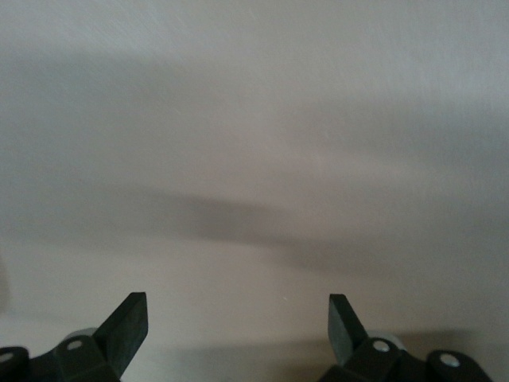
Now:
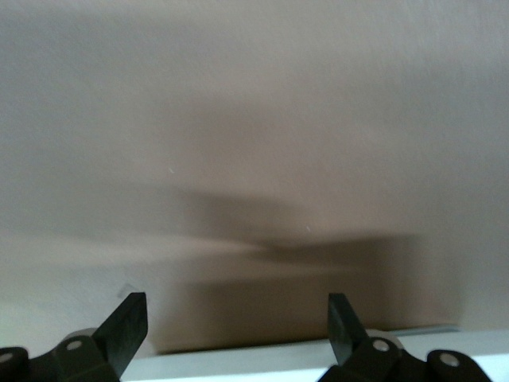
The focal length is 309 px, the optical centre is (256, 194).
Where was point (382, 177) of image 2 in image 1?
[445, 309]
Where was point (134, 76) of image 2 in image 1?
[270, 239]
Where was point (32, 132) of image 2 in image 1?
[184, 269]
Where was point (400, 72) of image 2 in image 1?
[461, 245]
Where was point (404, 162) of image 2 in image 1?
[462, 300]
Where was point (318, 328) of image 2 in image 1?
out of view
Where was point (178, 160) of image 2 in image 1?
[291, 292]
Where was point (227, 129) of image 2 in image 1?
[331, 274]
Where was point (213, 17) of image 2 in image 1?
[334, 209]
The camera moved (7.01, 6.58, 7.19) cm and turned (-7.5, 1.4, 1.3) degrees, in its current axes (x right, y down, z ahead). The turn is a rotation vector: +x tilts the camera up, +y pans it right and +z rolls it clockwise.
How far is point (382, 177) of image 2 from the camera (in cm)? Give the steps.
In image 1: (445, 309)
Lens distortion: small
Without the rotation = (445, 309) rotated by (7.5, -1.4, -1.3) degrees = (430, 260)
Parallax in y = 260 − 177 = 83 px
Pixels from centre = 260 − 194 = 66 px
Depth = (focal length × move down − pixels from centre × move ahead) ÷ parallax = (309 × 6.58 − 66 × 7.19) ÷ 83 = (2033.22 − 474.54) ÷ 83 = 1558.68 ÷ 83 = 18.8 cm
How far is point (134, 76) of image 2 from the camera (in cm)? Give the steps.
In image 1: (270, 239)
Lens distortion: small
Without the rotation = (270, 239) rotated by (7.5, -1.4, -1.3) degrees = (263, 198)
Parallax in x = 263 − 134 = 129 px
Pixels from centre = 263 − 256 = 7 px
Depth = (focal length × move right − pixels from centre × move ahead) ÷ parallax = (309 × 7.01 − 7 × 7.19) ÷ 129 = (2166.09 − 50.33) ÷ 129 = 2115.76 ÷ 129 = 16.4 cm
